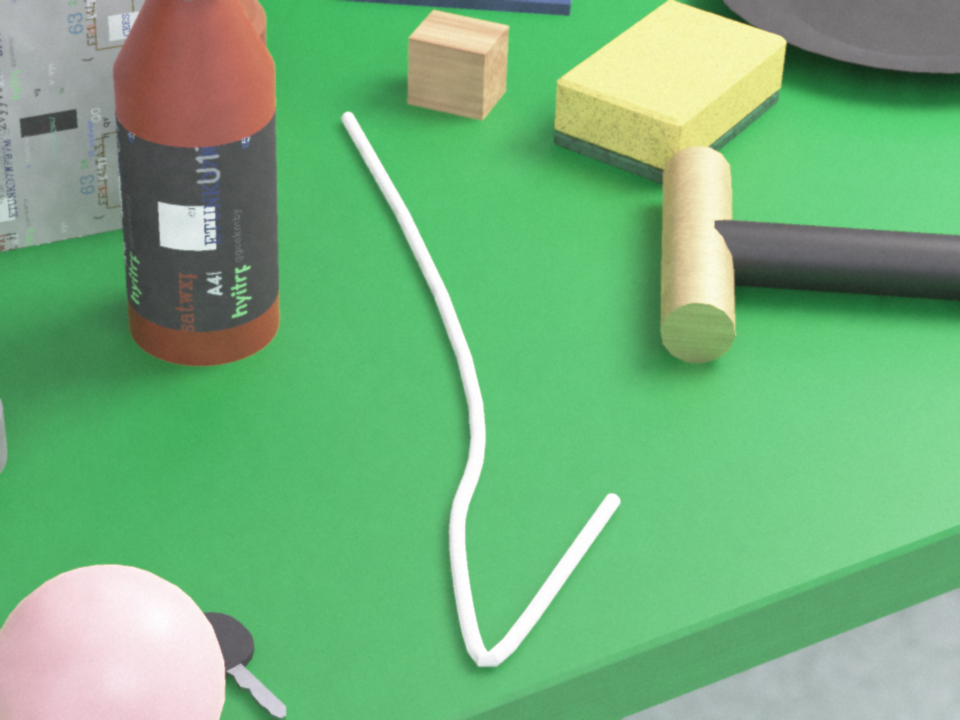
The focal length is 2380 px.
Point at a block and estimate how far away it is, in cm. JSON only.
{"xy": [457, 65], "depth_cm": 99.3}
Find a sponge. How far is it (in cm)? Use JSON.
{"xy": [668, 89], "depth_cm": 96.7}
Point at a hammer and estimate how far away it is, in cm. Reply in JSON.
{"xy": [773, 258], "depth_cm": 89.0}
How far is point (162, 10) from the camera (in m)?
0.789
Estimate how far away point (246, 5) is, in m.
1.006
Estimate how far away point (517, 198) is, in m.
0.954
